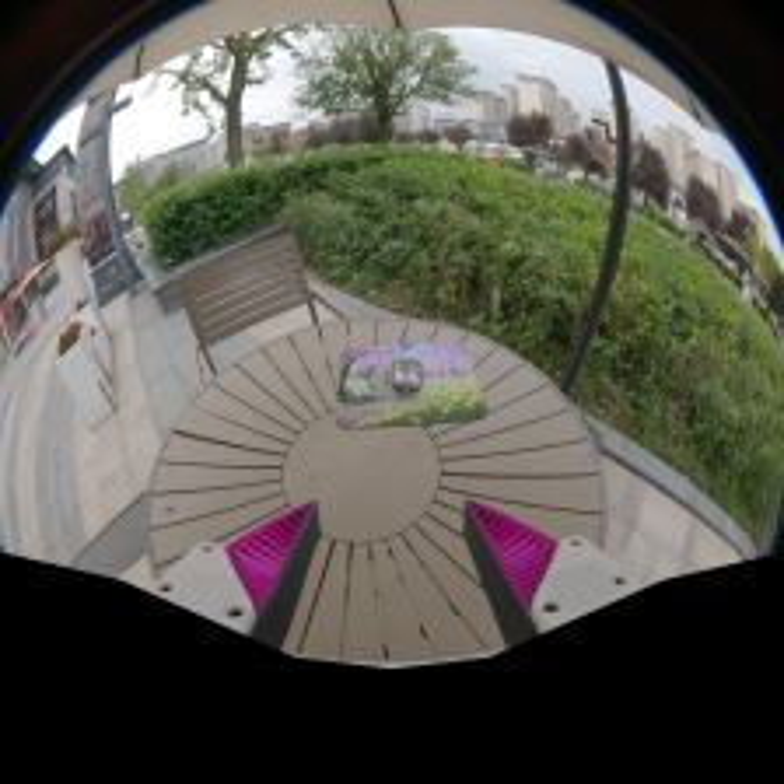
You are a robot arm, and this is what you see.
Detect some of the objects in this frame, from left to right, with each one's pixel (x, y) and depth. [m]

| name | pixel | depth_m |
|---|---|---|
| brown slatted chair | [260, 278] | 1.039 |
| green tree | [260, 148] | 3.643 |
| colorful floral mouse pad | [400, 383] | 0.563 |

